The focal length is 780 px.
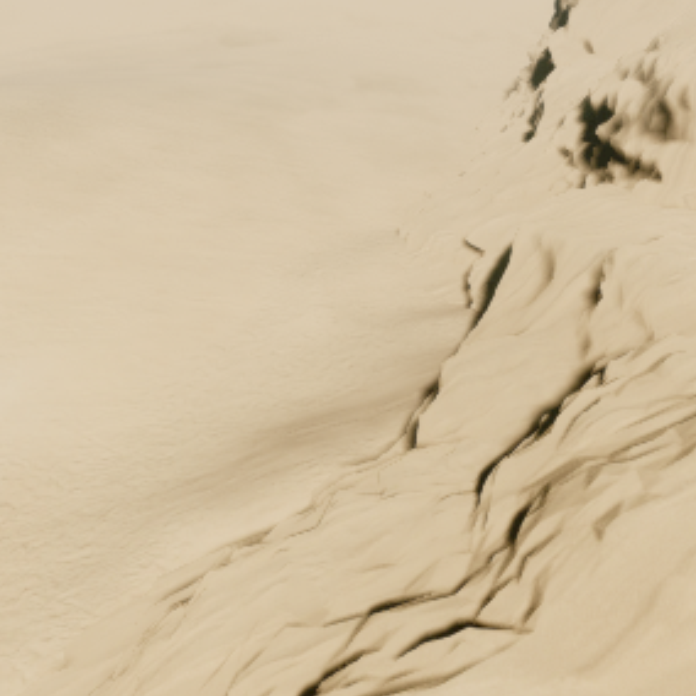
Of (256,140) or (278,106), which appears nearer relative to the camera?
(256,140)

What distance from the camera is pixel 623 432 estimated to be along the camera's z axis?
16.0 m

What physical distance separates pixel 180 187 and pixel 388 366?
1809 cm

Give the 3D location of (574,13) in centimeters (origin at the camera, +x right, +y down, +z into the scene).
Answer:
(1634, -2411, 5246)

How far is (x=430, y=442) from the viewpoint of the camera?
2280 cm

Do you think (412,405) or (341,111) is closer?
(412,405)

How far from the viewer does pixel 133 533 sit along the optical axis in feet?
90.5

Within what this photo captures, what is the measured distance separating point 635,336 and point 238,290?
22638 millimetres

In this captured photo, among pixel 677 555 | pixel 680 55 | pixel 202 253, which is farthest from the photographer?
pixel 202 253

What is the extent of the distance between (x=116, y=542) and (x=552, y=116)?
104 feet

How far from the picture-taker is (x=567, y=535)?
1412cm

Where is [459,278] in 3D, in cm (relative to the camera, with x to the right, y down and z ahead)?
(597, -382, 4066)

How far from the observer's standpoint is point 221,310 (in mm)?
37937

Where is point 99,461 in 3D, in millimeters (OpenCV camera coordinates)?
(-9091, 3991, 31095)

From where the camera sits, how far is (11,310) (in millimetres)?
35494

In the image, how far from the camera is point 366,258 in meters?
42.1

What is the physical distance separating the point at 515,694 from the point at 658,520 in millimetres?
3530

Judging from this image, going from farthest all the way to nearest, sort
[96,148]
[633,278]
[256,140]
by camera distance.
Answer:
[256,140] → [96,148] → [633,278]

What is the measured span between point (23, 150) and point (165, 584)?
29.0 meters

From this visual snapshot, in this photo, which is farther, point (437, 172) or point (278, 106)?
point (278, 106)

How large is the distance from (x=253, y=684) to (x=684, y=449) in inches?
371

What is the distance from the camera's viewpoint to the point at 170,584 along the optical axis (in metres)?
25.2

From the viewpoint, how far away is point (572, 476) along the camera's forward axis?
15639 millimetres
